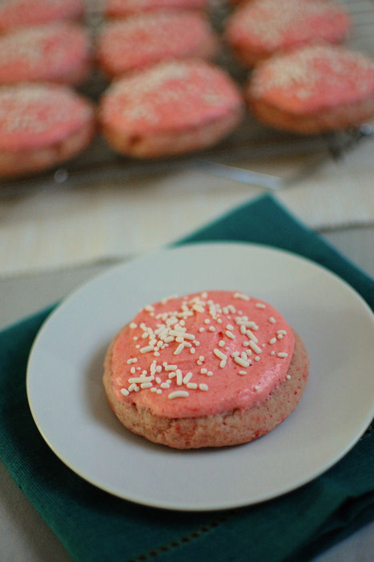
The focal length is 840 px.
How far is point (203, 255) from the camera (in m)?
0.40
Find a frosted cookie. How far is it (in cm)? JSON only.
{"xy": [205, 371], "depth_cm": 32.0}
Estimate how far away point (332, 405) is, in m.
0.32
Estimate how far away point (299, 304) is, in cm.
36.8
